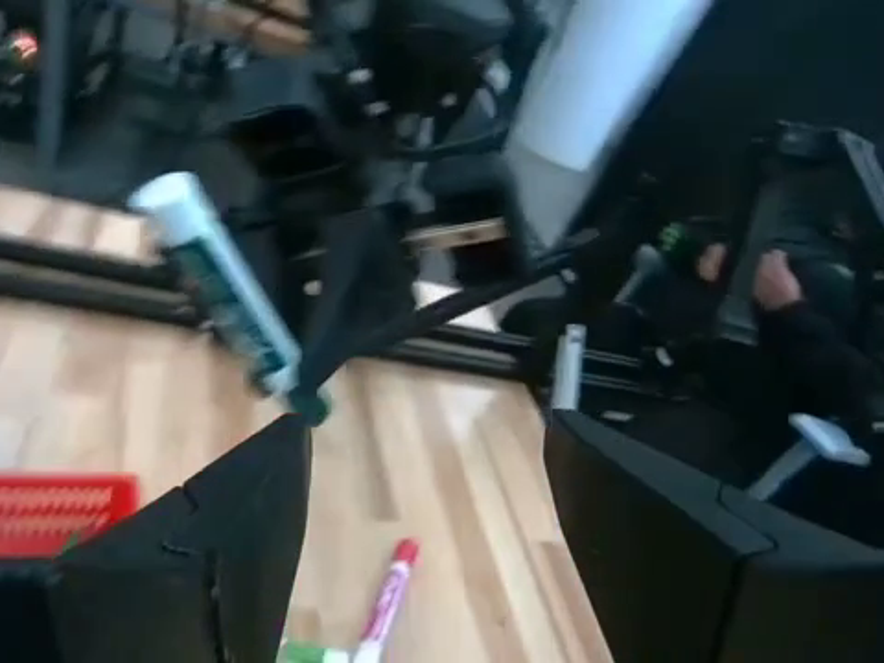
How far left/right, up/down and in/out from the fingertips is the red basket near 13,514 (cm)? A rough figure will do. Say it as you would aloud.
left by twenty-six centimetres, down by nineteen centimetres, forward by twenty-four centimetres
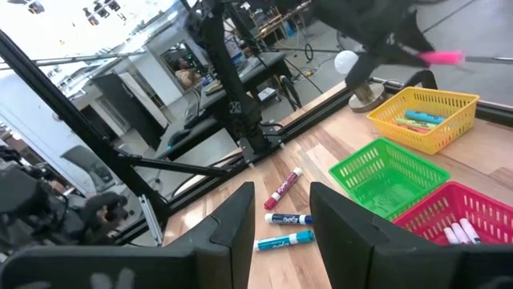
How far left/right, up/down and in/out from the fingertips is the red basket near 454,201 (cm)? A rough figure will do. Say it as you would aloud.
right by twenty-three centimetres, down by twelve centimetres, forward by seventeen centimetres
